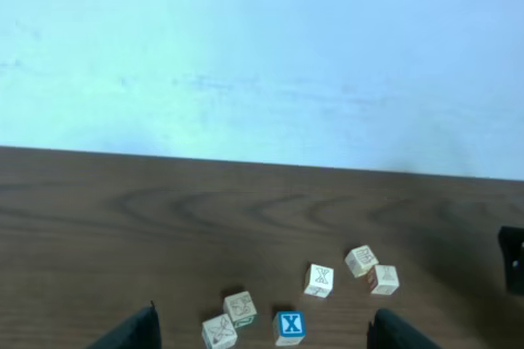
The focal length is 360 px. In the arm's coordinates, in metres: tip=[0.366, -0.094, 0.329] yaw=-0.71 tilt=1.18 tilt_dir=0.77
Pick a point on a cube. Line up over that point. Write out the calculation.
Cube: at (289, 321)
Spot straight below the gripper: below the image
Error right in the image ≈ 0.094 m
Error up in the image ≈ 0.131 m
Image right, in the arm's axes = (cos(yaw), sin(yaw)) = (cos(-0.71), sin(-0.71)) = (0.758, -0.652)
Image up, in the arm's axes = (-sin(yaw), cos(yaw)) = (0.652, 0.758)
Move = error right · image right + error up · image up = 0.094 · (0.758, -0.652) + 0.131 · (0.652, 0.758) = (0.157, 0.038) m
New position = tip + move = (0.366, -0.094) + (0.157, 0.038) = (0.523, -0.056) m
Distance to move = √(0.157² + 0.038²) = 0.162 m
Lined up before moving (within 0.02 m)? 0.162 ≥ 0.02, so no
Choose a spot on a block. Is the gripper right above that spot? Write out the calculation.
Block: at (239, 308)
Spot straight below the gripper: below the image
Error right in the image ≈ 0.034 m
Error up in the image ≈ 0.141 m
Image right, in the arm's axes = (cos(yaw), sin(yaw)) = (cos(-0.71), sin(-0.71)) = (0.758, -0.652)
Image up, in the arm's axes = (-sin(yaw), cos(yaw)) = (0.652, 0.758)
Move = error right · image right + error up · image up = 0.034 · (0.758, -0.652) + 0.141 · (0.652, 0.758) = (0.118, 0.085) m
New position = tip + move = (0.366, -0.094) + (0.118, 0.085) = (0.484, -0.009) m
Distance to move = √(0.118² + 0.085²) = 0.145 m
Lined up (within 0.02 m)? 0.145 ≥ 0.02, so no
